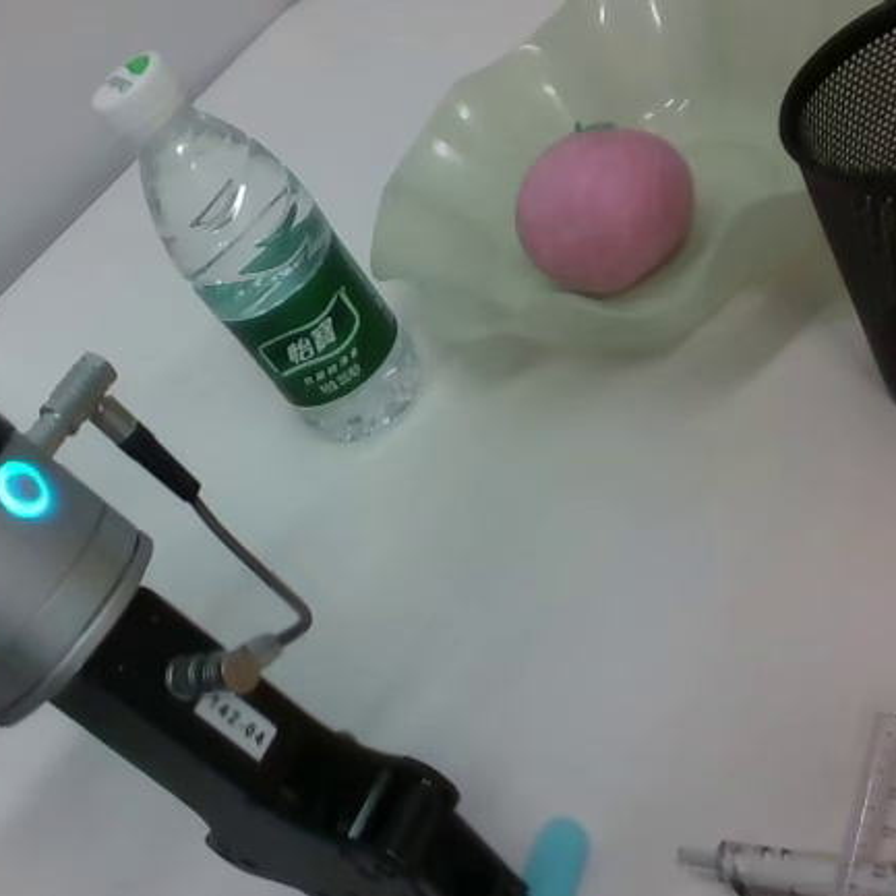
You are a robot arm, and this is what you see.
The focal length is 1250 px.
The real-world length of the bottle comes to approximately 7.1 in.
distance from the bottle at (272, 280) to the peach at (603, 207) is roughly 5.0 in
The real width of the bottle is roughly 2.3 in.
For the pale green fruit plate versus the peach, closer to the camera is the peach.
